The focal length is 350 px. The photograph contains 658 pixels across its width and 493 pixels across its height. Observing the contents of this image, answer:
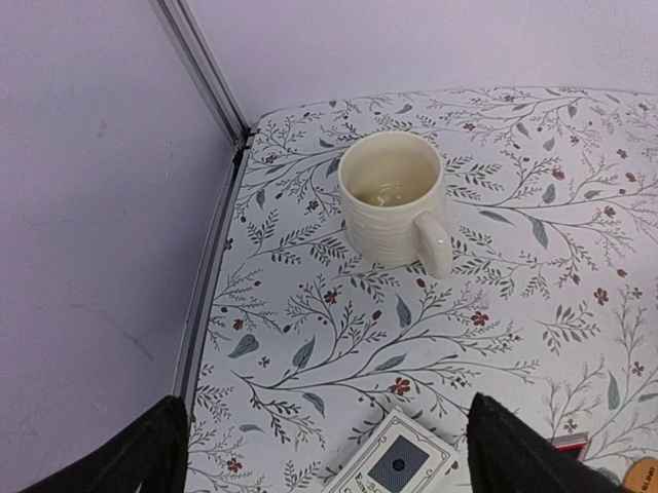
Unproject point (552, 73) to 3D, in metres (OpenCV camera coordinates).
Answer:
(0.326, -0.243, 0.391)

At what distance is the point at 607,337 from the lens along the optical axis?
0.778ft

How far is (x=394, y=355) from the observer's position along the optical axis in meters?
0.28

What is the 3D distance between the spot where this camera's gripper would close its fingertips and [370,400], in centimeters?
19.6

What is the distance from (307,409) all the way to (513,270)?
0.22m

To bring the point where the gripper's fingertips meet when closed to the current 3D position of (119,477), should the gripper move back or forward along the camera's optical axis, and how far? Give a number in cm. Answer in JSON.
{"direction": "back", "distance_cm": 3.8}

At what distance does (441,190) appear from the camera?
26.9cm

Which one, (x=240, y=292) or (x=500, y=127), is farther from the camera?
(x=500, y=127)

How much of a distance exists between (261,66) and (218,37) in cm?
7.4

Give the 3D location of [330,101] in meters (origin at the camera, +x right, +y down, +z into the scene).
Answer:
(0.007, -0.207, 0.487)

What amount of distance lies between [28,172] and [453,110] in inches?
18.70

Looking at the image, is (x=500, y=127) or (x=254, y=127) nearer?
(x=500, y=127)

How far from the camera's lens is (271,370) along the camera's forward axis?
302mm

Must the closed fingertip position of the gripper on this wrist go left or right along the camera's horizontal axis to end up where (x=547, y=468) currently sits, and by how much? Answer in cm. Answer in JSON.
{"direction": "right", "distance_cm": 4.5}

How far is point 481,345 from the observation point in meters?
0.27

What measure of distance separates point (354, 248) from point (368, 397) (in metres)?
0.14

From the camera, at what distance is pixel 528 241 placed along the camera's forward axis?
0.31 m

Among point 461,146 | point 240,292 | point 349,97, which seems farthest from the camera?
point 349,97

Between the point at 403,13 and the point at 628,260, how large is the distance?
37.9 cm

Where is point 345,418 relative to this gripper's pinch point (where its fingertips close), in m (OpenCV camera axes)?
(0.016, 0.094, 0.172)

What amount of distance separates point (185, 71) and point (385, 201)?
31.7 centimetres

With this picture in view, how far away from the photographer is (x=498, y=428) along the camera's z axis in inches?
2.87

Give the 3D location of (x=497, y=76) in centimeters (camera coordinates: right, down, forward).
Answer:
(24.1, -23.4, 41.7)

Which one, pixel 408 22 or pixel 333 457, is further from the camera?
pixel 408 22

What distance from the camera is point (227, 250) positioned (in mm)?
386

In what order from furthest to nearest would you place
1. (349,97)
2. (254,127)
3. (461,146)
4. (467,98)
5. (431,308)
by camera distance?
1. (254,127)
2. (349,97)
3. (467,98)
4. (461,146)
5. (431,308)

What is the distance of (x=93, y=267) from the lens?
0.889ft
